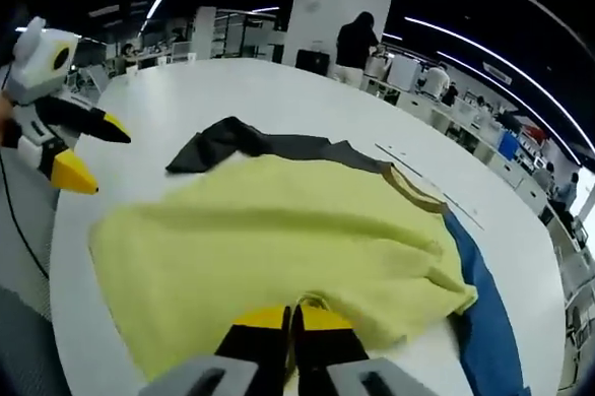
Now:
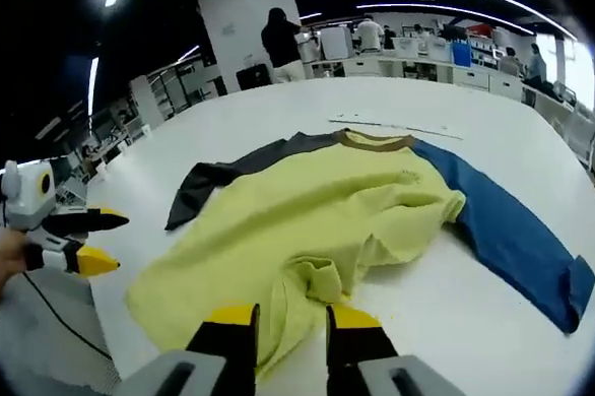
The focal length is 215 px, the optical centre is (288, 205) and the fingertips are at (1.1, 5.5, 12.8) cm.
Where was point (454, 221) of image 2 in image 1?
[459, 315]
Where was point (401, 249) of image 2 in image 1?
[402, 321]
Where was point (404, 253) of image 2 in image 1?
[403, 327]
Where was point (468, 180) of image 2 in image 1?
[479, 277]
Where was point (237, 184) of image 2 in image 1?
[264, 161]
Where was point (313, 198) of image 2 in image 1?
[338, 222]
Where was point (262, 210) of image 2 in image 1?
[283, 206]
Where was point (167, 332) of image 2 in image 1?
[124, 293]
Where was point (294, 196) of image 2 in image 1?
[321, 209]
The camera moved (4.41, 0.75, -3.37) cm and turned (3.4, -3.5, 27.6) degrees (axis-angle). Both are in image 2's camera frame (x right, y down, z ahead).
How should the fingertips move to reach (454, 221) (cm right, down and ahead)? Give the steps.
In image 1: (459, 315)
Lens distortion: too large to triangulate
Depth by eye ≈ 16.9 cm
Right of the camera ≈ 16.8 cm
Down from the camera ≈ 1.6 cm
Offset = (right, down, depth) - fingertips = (16.8, 1.6, 16.9) - (1.1, 5.5, 12.8) = (15.7, -3.9, 4.1) cm
Between the fingers? no
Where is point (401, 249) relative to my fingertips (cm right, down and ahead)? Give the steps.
In image 1: (402, 321)
Lens distortion: too large to triangulate
Depth by eye ≈ 15.9 cm
Right of the camera ≈ 9.5 cm
Down from the camera ≈ 3.6 cm
Offset = (right, down, depth) - fingertips = (9.5, 3.6, 15.9) - (1.1, 5.5, 12.8) = (8.4, -1.9, 3.1) cm
Between the fingers? no
